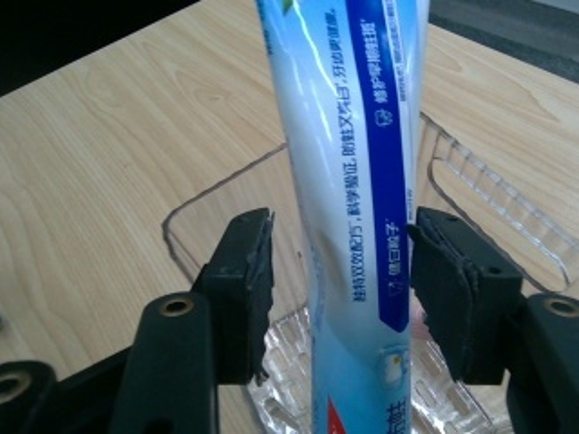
Prompt: how far is it the surface at (125, 320) to the surface at (187, 78)
a) 22.6cm
b) 12.9cm
c) 4.2cm
d) 7.4cm
Response: a

Prompt: Guess how far the surface at (102, 348) is from the lens.
a) 12.5cm
b) 21.9cm
Response: b

Prompt: From where the camera is, is the tube at (351, 181) the more distant one compared to the surface at (125, 320)?
a) Yes
b) No
Response: b

Prompt: The surface at (243, 46) is how far from the camera?
a) 24.3cm
b) 37.7cm
c) 58.5cm
Response: b

Prompt: Relative to the camera, is the surface at (187, 78) farther off than the surface at (380, 64)?
a) No
b) Yes
Response: b

Prompt: Along the viewing direction, how far away is the surface at (498, 73)?
a) 43.1cm
b) 30.3cm
Response: b

Prompt: depth from camera for the surface at (489, 317)
a) 27.4cm
b) 17.5cm
c) 11.2cm
d) 7.1cm
Response: d

Prompt: How distant is the tube at (351, 181) from the surface at (489, 317)?
a) 3.9cm
b) 7.1cm
c) 12.9cm
Response: a

